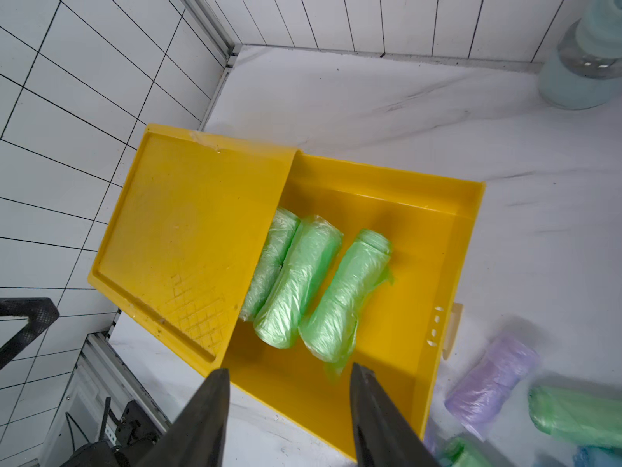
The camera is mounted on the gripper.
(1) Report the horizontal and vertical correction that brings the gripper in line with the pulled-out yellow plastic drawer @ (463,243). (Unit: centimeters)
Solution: 11.7 right, 0.4 up
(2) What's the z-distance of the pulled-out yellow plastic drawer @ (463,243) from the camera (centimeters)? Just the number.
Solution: 17.7
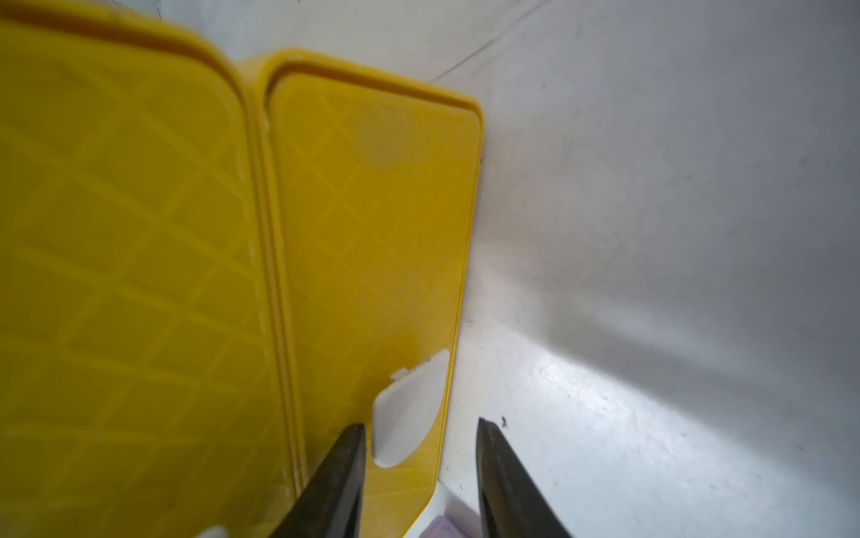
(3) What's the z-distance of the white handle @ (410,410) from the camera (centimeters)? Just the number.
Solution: 11.1
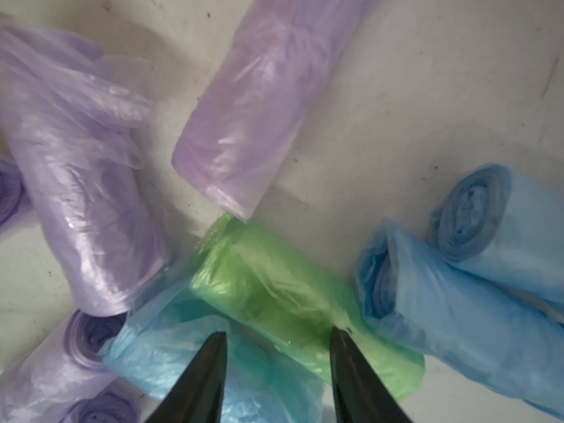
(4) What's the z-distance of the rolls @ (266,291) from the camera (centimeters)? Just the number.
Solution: 9.6
